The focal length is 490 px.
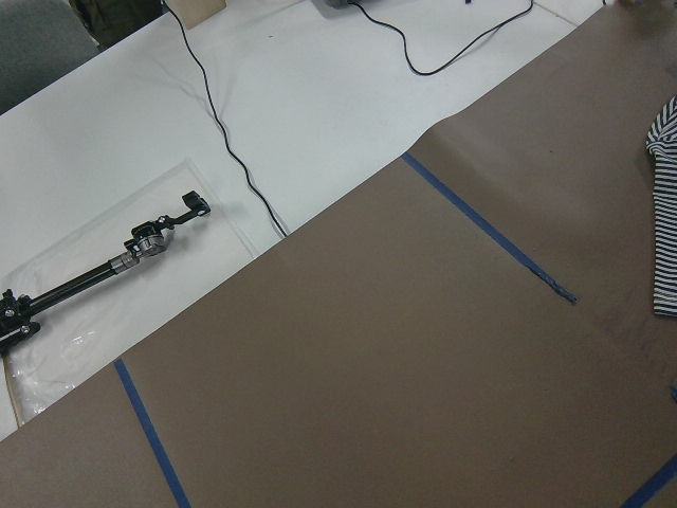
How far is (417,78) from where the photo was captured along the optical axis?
79.0cm

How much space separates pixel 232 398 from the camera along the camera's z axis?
1.608ft

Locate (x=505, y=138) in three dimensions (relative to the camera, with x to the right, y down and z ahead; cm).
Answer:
(19.4, -13.9, 57.4)

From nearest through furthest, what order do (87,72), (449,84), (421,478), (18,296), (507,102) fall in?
(421,478)
(507,102)
(18,296)
(449,84)
(87,72)

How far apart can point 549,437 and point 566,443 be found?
1.4cm

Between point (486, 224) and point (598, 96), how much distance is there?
0.719 feet

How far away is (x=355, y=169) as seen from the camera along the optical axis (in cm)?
72.6

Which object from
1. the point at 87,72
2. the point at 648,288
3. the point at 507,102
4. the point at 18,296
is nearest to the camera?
the point at 648,288

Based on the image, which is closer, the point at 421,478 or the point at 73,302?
the point at 421,478

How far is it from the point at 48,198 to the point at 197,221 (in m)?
0.285

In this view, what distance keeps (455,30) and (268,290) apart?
57.5cm

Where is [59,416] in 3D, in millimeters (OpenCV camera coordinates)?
(-294, 168, 516)

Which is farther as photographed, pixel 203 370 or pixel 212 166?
pixel 212 166

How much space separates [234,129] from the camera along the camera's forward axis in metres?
0.811

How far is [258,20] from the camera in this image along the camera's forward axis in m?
0.932

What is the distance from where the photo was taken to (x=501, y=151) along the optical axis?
0.566m

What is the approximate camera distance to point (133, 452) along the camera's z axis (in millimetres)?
483

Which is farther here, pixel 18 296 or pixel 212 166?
pixel 212 166

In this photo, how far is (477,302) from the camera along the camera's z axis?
48.8 cm

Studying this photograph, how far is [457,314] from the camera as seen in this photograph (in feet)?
1.596

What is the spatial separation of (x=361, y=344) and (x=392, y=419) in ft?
0.257

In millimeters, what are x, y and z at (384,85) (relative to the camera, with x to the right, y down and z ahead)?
(74, -278, 797)

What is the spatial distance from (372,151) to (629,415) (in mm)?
476
